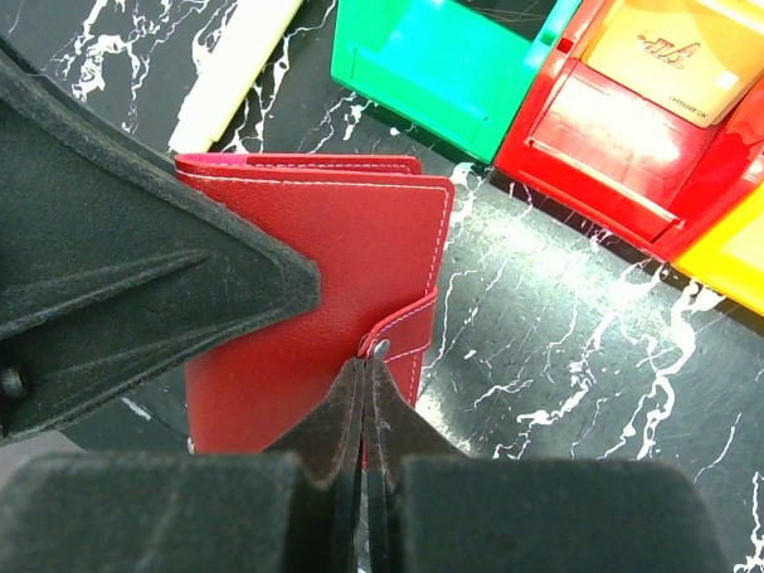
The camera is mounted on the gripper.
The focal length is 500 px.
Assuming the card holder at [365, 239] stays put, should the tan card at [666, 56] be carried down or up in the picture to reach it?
down
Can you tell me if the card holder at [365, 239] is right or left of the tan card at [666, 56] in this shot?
left
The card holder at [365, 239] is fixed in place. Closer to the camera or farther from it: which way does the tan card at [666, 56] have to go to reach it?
closer
